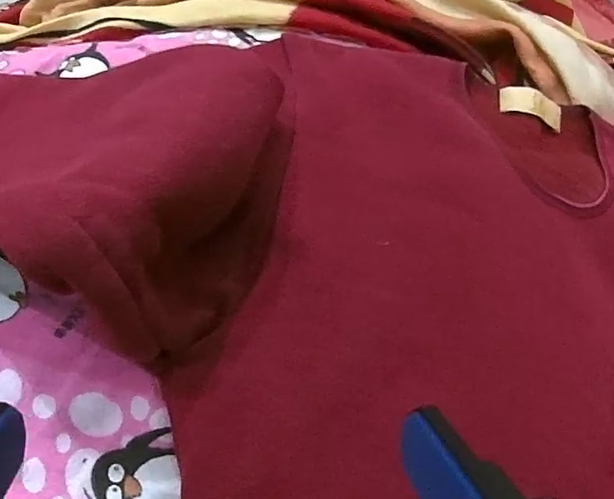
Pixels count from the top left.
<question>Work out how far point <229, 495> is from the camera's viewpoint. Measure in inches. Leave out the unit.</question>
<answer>5</answer>
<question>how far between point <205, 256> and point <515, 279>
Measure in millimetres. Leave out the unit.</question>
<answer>135</answer>
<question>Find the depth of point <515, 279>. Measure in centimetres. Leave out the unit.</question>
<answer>20</answer>
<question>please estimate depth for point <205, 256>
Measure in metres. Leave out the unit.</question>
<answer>0.17</answer>
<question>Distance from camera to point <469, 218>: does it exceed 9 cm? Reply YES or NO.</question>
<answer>YES</answer>
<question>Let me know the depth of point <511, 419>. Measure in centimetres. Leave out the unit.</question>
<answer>17</answer>
